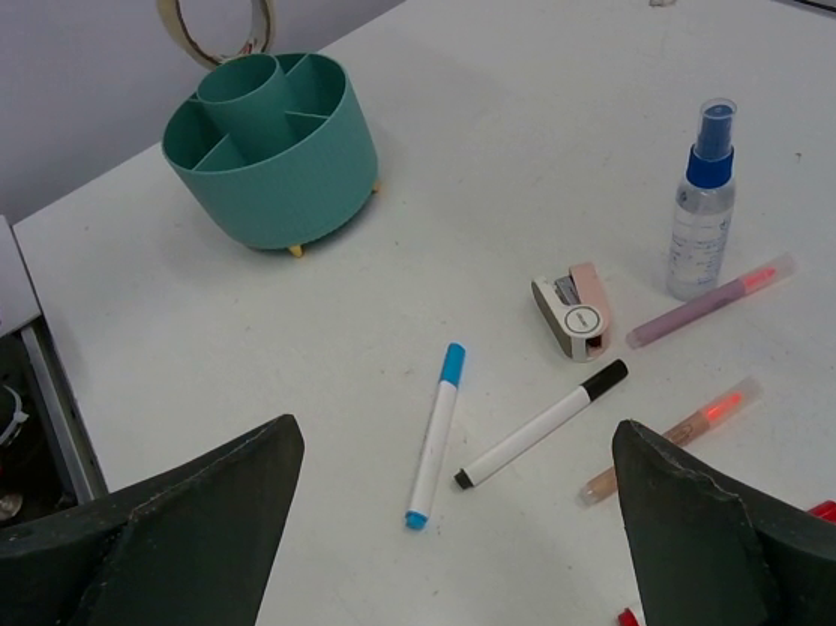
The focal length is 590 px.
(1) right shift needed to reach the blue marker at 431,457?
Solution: No
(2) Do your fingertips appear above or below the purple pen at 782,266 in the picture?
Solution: In the picture, the fingertips are below the purple pen at 782,266.
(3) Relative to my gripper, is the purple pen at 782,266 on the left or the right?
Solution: From what I can see, right.
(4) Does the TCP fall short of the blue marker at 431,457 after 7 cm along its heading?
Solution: Yes
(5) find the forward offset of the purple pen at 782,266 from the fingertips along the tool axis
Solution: Looks like 211 mm.
